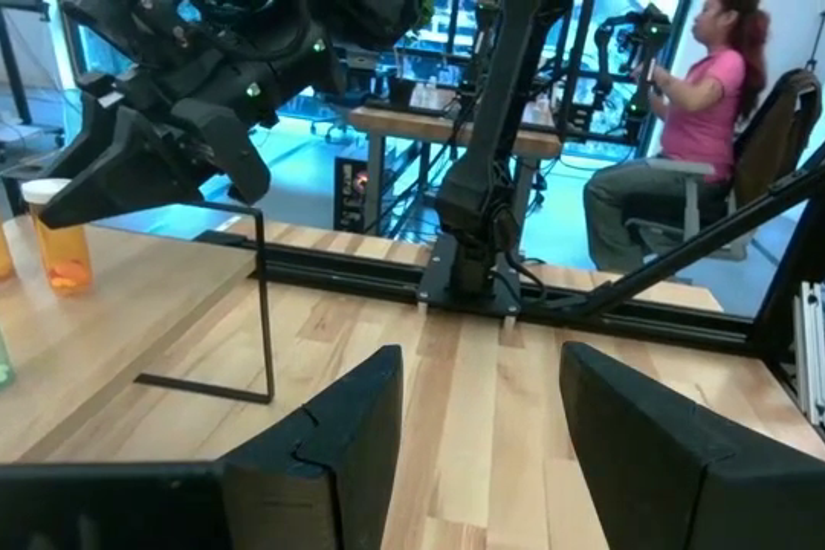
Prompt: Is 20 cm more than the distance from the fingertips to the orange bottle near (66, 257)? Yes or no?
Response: no

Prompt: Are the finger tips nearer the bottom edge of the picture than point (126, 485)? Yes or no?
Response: no

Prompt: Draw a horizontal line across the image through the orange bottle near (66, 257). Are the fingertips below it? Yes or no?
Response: yes

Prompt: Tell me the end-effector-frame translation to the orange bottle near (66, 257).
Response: left 22.0 cm / down 2.8 cm / forward 16.8 cm

